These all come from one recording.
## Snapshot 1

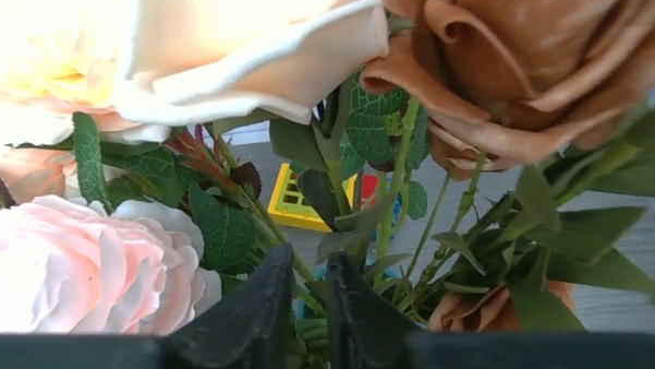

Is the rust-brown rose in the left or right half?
right
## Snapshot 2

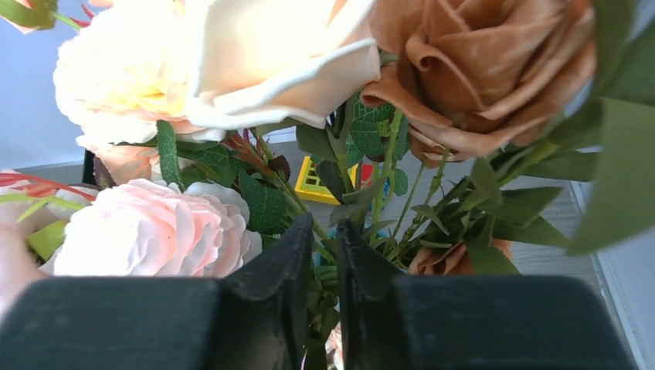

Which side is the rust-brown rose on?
right
